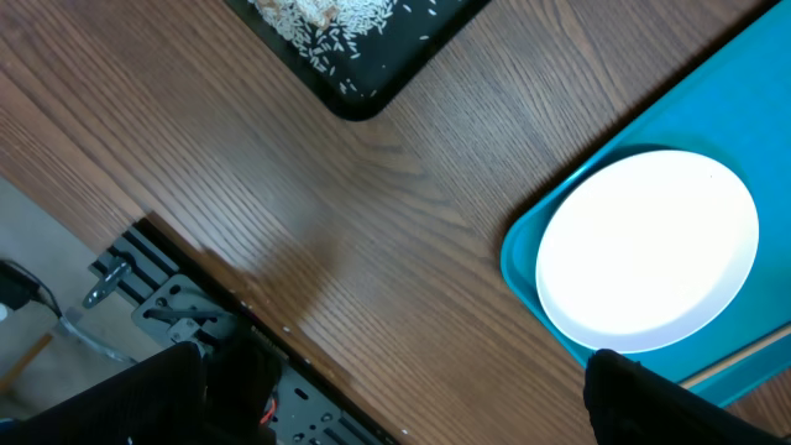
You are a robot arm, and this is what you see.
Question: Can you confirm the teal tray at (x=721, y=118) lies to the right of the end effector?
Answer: Yes

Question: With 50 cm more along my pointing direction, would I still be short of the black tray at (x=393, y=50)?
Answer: No

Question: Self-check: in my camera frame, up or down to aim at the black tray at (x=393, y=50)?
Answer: Up

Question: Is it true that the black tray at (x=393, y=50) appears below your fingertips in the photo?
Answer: No

